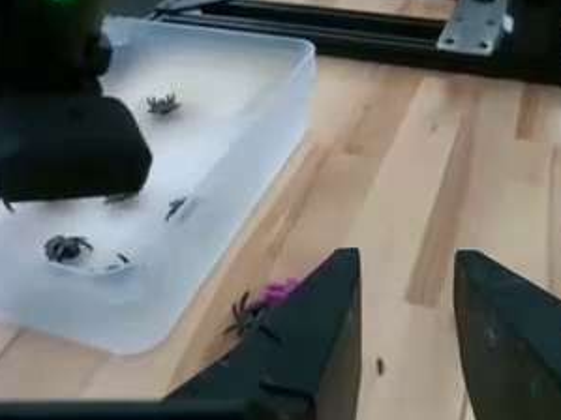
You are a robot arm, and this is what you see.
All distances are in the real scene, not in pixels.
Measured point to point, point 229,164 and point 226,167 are 5 mm apart.
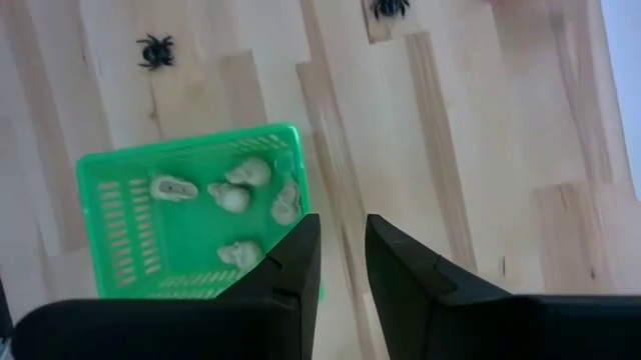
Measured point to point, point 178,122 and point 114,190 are 69 mm apart.
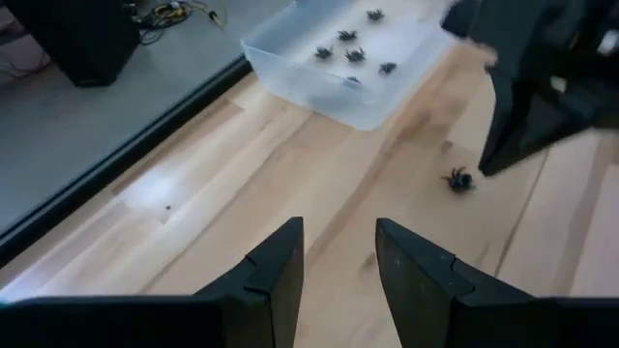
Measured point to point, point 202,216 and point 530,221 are 286 mm apart.
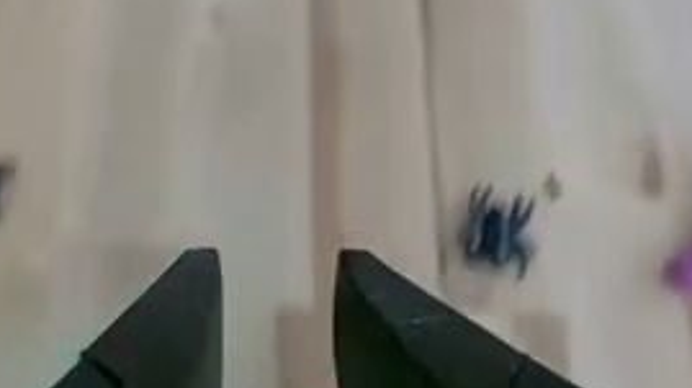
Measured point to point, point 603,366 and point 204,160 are 151 mm apart.
